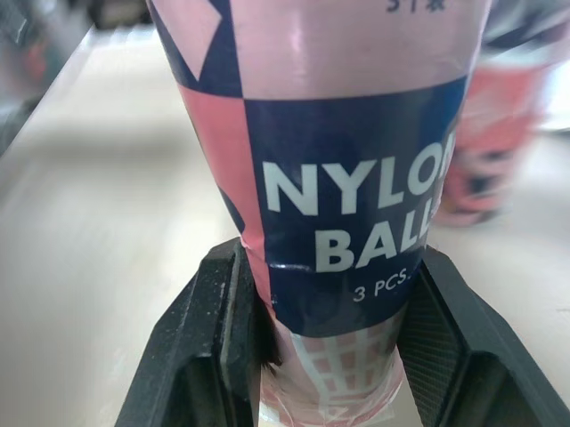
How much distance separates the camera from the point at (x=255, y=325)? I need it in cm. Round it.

6 cm

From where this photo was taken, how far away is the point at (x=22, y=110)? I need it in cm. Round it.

30 cm

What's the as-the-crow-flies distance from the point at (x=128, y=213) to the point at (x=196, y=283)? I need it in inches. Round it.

6 in

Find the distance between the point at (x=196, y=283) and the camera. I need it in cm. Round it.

6 cm

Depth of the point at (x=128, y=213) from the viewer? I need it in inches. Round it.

8 in

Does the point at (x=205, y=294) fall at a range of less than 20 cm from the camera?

yes

